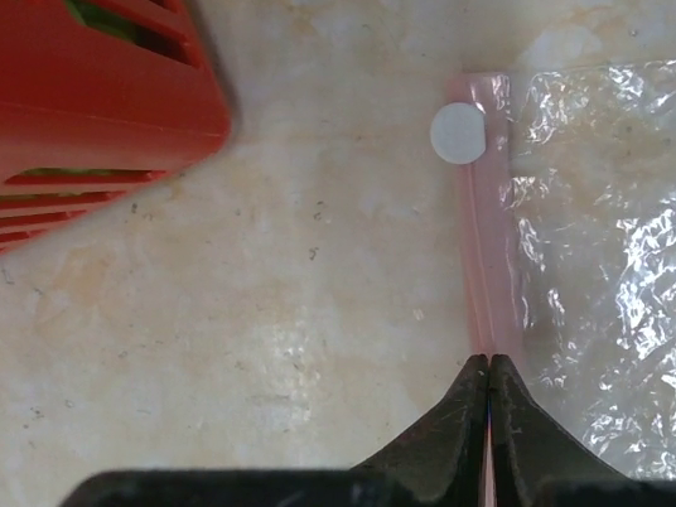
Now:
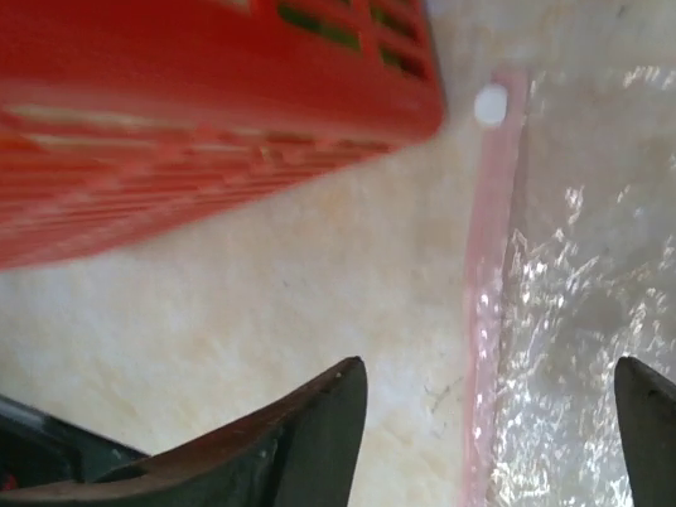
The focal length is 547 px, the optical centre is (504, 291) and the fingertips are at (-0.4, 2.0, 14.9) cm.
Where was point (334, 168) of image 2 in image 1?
[64, 217]
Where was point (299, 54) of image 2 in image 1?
out of view
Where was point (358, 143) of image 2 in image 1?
[75, 169]
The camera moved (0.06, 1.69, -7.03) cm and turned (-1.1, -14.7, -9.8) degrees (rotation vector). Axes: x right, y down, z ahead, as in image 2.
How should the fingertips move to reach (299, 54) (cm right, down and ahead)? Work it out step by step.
In image 1: out of view, so can't triangulate
Depth by eye: about 14.0 cm
Right of the camera = (x - centre x) * depth / focal length = (299 - 504) * 14.0 / 547 = -5.2 cm
Down from the camera = (y - centre y) * depth / focal length = (54 - 291) * 14.0 / 547 = -6.1 cm
Offset = (right, down, depth) - fingertips = (-5.2, -6.1, 14.0) - (-0.4, 2.0, 14.9) = (-4.8, -8.1, -0.9) cm
Between the fingers? no
